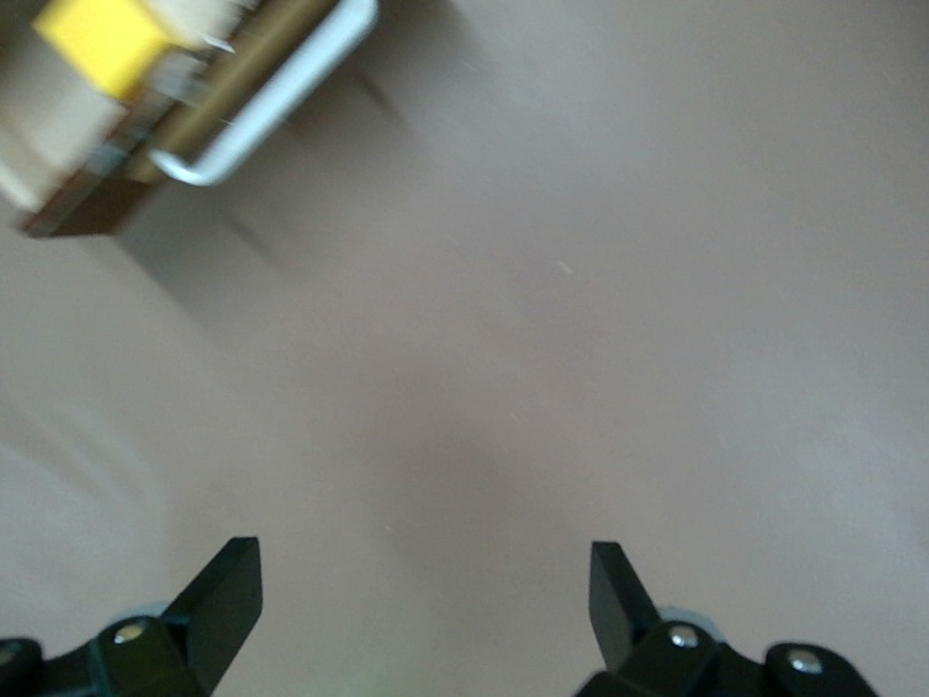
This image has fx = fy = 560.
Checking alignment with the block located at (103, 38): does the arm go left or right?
Left.
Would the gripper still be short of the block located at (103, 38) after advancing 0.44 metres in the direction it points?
No.
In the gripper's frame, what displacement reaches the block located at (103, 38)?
Left 0.208 metres / up 0.227 metres / forward 0.203 metres.
